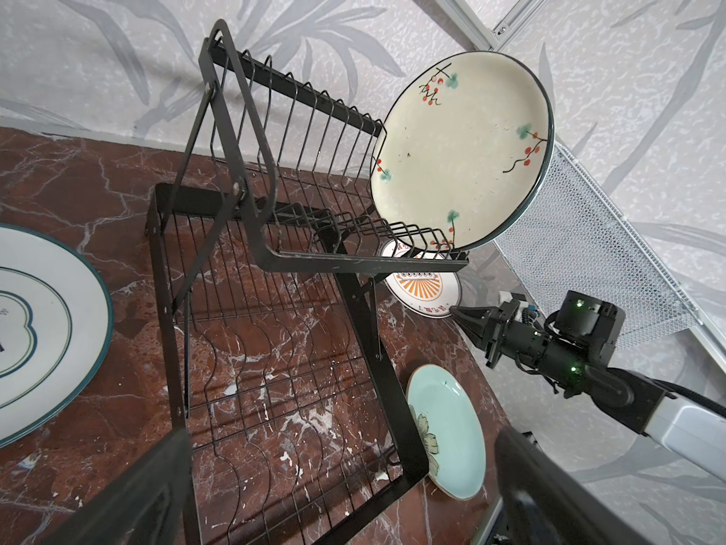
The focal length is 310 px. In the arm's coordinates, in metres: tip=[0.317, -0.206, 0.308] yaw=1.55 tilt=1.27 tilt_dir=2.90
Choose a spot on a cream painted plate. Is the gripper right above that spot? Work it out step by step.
Cream painted plate: pixel (461, 157)
Spot straight below the gripper: (154, 521)
Offset right in the image ≈ 0.143 m
Offset up in the image ≈ 0.280 m
Image right, in the arm's axes = (cos(yaw), sin(yaw)) = (cos(1.55), sin(1.55)) = (0.021, 1.000)
Image up, in the arm's axes = (-sin(yaw), cos(yaw)) = (-1.000, 0.021)
Move = offset right × image right + offset up × image up = 0.143 × (0.021, 1.000) + 0.280 × (-1.000, 0.021) = (-0.277, 0.149) m
Target = tip + move = (0.317, -0.206) + (-0.277, 0.149) = (0.040, -0.057) m
Length of the move = √((-0.277)² + 0.149²) = 0.315 m
Lined up (within 0.02 m)? 0.315 ≥ 0.02, so no
